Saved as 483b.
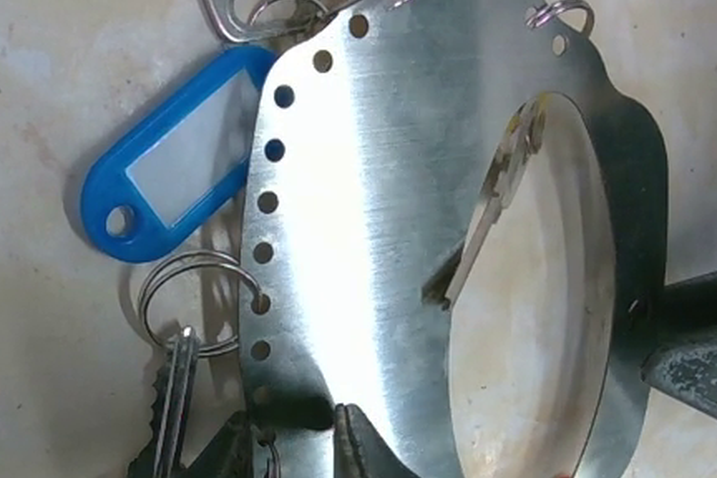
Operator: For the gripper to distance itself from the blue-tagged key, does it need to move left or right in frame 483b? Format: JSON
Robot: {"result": "right"}
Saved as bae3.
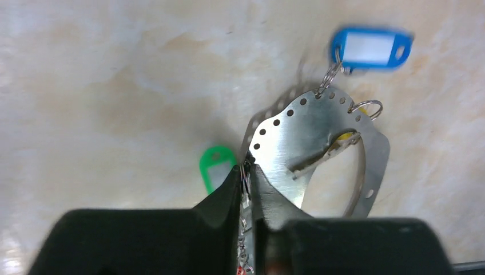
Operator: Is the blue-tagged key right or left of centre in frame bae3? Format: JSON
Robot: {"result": "right"}
